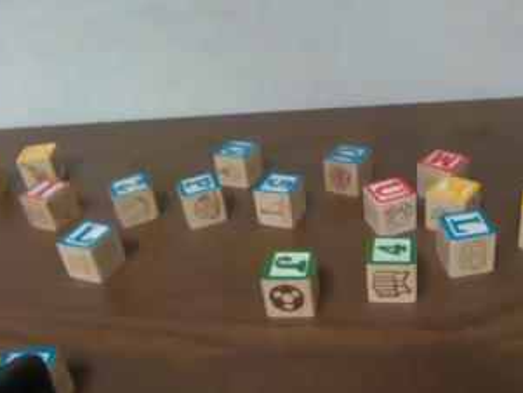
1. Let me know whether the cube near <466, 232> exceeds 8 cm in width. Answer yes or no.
no
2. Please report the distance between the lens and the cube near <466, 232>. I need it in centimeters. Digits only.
35.8
